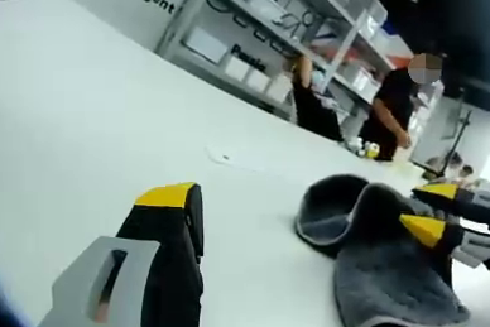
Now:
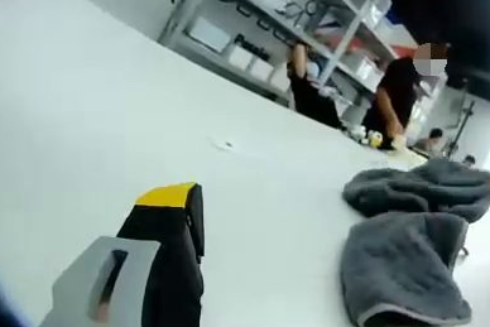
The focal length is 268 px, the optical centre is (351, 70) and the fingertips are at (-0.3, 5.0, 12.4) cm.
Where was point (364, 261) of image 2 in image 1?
[357, 277]
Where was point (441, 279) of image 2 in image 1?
[436, 291]
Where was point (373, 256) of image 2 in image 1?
[366, 271]
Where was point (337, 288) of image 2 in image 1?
[332, 301]
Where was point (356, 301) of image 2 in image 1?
[352, 313]
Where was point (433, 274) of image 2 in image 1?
[428, 287]
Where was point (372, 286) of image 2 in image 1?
[366, 300]
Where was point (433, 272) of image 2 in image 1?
[428, 284]
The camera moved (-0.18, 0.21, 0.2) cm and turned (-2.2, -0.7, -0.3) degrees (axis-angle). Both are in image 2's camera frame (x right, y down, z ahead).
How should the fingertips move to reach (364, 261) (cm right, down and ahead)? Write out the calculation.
Same point in image 1: (357, 277)
Lens distortion: too large to triangulate
Estimated depth ≈ 19.1 cm
Right of the camera ≈ 1.1 cm
Down from the camera ≈ 16.8 cm
Offset = (right, down, depth) - fingertips = (1.1, 16.8, 19.1) - (-0.3, 5.0, 12.4) = (1.4, 11.8, 6.7) cm
Between the fingers? no
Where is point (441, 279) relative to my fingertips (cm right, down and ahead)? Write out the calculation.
Same point in image 1: (436, 291)
Lens distortion: too large to triangulate
Estimated depth ≈ 17.1 cm
Right of the camera ≈ 7.8 cm
Down from the camera ≈ 18.3 cm
Offset = (right, down, depth) - fingertips = (7.8, 18.3, 17.1) - (-0.3, 5.0, 12.4) = (8.1, 13.3, 4.7) cm
Between the fingers? no
